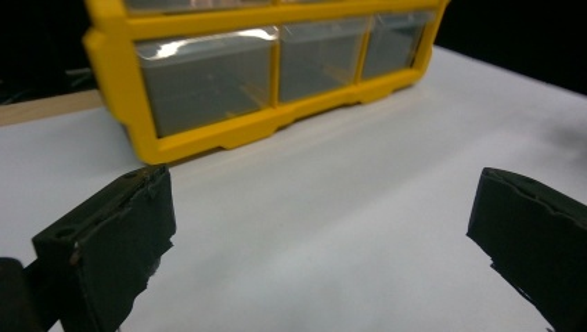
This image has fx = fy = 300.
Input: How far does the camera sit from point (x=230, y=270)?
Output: 192 millimetres.
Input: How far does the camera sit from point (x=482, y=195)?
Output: 84 millimetres.
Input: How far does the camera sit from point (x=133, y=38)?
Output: 194 millimetres.
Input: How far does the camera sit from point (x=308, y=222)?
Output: 229 millimetres.
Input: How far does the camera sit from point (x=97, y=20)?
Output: 177 millimetres.
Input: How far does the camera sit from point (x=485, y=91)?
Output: 448 millimetres.
